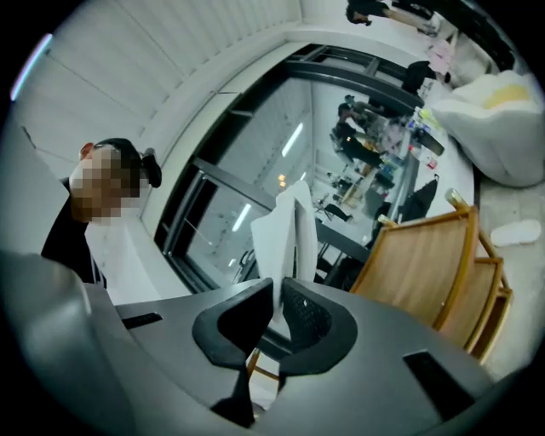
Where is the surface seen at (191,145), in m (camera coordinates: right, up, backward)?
(-0.822, 0.664, -1.000)

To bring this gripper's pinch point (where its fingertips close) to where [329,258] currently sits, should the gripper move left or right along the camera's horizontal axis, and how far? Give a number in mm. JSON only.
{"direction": "right", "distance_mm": 547}

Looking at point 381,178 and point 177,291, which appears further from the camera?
point 381,178

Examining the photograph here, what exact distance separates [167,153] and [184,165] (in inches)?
17.86

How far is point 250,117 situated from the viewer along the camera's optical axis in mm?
1285

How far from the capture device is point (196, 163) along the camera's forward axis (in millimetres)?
973

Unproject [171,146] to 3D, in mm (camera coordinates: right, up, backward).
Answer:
(-1170, 752, -1082)

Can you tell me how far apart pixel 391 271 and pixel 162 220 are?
63.28 inches

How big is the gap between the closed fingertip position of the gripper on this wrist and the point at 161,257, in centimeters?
133.5

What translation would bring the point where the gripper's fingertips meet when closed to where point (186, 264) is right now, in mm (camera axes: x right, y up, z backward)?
(-803, -390, -862)

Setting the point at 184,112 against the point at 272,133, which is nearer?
the point at 184,112

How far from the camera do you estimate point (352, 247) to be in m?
0.618

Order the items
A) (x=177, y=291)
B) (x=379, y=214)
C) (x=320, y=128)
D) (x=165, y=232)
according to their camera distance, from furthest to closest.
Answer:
(x=320, y=128) → (x=165, y=232) → (x=379, y=214) → (x=177, y=291)

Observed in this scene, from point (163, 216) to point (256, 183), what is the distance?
9.226ft

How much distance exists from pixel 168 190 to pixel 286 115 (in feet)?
11.650

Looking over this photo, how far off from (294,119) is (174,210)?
410.5 cm

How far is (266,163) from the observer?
11.657ft

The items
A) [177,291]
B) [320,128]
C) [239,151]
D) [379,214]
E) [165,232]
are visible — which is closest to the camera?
[177,291]

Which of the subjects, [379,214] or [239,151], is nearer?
[379,214]

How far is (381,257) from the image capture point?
30.1 centimetres

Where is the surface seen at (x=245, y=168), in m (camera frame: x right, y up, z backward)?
(-0.771, 1.133, -2.961)

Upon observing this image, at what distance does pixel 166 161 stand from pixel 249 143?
6.369ft

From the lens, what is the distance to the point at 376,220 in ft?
2.769

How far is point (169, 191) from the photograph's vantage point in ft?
3.194

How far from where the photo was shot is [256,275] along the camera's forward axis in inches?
29.08

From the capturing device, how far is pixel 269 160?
3583 millimetres

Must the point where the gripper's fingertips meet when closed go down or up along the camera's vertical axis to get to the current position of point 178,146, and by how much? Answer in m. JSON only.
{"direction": "up", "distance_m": 0.774}
